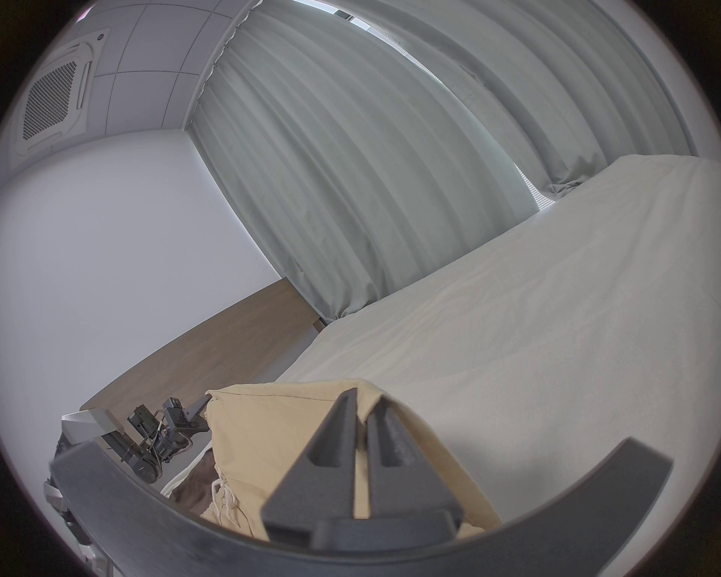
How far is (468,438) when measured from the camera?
0.169m

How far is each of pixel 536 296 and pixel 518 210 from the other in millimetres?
612

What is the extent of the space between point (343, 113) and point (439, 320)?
1.029 m

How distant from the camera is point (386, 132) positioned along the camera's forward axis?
738 mm

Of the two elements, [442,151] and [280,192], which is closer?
[442,151]

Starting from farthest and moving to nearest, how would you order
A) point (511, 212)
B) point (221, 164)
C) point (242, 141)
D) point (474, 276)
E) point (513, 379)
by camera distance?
1. point (221, 164)
2. point (242, 141)
3. point (511, 212)
4. point (474, 276)
5. point (513, 379)

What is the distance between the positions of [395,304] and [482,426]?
68.4cm

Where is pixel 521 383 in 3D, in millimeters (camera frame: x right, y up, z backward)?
(198, -116, -181)

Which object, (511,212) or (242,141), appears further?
(242,141)

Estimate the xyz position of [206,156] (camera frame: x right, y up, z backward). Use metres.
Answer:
(-1.350, 1.164, -1.222)

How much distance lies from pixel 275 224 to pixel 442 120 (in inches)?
44.64

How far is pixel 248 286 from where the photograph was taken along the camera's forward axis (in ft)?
3.957

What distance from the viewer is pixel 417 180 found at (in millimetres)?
790

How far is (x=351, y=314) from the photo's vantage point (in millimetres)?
1218

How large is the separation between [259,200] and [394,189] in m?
0.935

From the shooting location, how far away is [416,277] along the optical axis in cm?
100.5

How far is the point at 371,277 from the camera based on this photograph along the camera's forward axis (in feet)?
3.590

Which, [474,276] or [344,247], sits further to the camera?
[344,247]

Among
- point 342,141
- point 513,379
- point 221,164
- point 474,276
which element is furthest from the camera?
point 221,164

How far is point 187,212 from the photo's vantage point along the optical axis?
106.3cm

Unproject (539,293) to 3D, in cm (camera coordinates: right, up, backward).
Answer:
(33.2, -0.8, -28.2)

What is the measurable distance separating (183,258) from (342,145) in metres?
1.146

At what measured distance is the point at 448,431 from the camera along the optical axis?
19.6 centimetres
